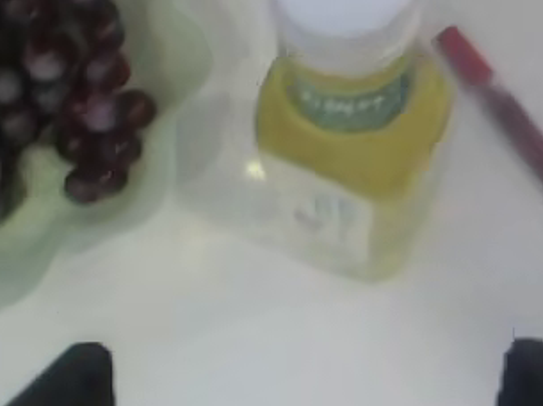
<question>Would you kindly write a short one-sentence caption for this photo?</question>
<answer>A bottle stands on a table near some dark grapes, with a slender red object off to one side.</answer>
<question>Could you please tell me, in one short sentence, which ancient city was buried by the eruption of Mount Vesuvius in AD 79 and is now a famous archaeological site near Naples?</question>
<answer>The city was Pompeii.</answer>
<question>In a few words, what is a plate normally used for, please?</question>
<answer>Holding or serving food.</answer>
<question>Tell me the distance from the camera to point (351, 0).</question>
<answer>22.3 cm.</answer>
<question>What's the distance from my viewpoint to the bottle at (346, 113)?</question>
<answer>25.6 cm.</answer>
<question>What's the camera's distance to point (353, 180)?</question>
<answer>28.2 cm.</answer>
<question>Of the two, point (89, 194) and point (276, 138), which is closest to the camera?</question>
<answer>Point (276, 138).</answer>
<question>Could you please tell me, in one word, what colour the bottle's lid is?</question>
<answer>White</answer>
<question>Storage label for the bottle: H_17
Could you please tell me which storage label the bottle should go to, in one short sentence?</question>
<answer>The bottle should go to the storage label H_17.</answer>
